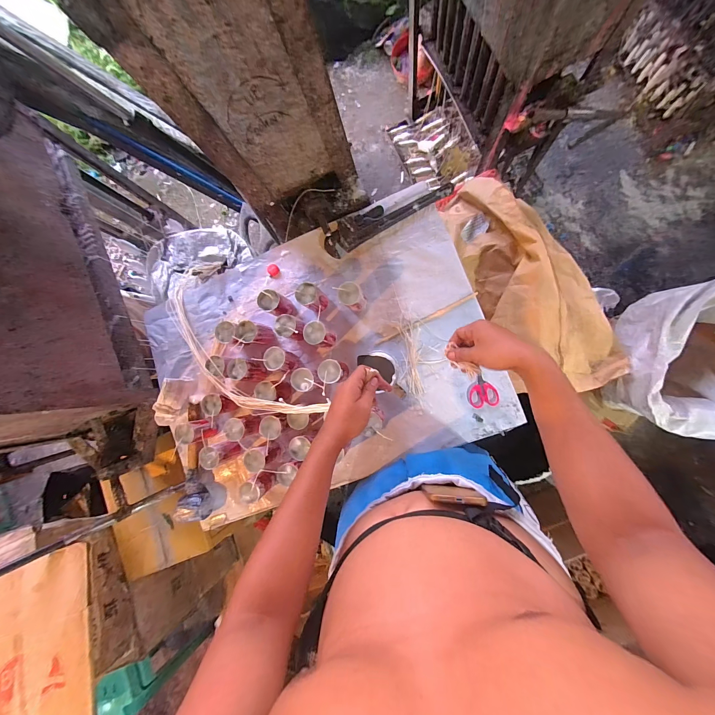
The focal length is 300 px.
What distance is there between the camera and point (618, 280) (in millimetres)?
1204

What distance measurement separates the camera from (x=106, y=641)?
0.706 metres

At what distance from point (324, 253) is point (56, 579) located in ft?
2.915

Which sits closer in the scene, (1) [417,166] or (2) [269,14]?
(2) [269,14]

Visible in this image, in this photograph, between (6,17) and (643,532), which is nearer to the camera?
(643,532)

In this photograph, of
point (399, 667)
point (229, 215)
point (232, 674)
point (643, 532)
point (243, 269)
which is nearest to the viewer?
point (399, 667)

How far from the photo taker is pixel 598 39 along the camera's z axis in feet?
2.170

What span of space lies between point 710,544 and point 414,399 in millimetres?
1424

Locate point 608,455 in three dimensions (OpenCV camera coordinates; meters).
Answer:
(0.293, 0.115, 0.351)

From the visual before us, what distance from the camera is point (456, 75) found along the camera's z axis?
0.973 meters

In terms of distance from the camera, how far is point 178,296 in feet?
2.648

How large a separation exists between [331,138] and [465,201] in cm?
50.2

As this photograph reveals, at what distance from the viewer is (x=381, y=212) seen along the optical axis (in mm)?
713

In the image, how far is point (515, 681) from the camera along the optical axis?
19.0 cm

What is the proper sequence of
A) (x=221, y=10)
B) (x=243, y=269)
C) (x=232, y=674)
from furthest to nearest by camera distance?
(x=243, y=269) > (x=221, y=10) > (x=232, y=674)

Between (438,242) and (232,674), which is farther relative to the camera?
(438,242)

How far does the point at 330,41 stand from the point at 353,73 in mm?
382

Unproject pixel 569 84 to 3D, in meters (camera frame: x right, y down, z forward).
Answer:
(0.502, -0.645, 0.711)

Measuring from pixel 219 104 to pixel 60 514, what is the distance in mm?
1487

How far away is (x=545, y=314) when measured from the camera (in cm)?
69.8

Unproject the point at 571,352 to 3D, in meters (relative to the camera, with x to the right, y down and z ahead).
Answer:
(0.504, -0.012, 0.709)

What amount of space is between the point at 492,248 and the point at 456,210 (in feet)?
0.737

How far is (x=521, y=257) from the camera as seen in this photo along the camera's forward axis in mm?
775
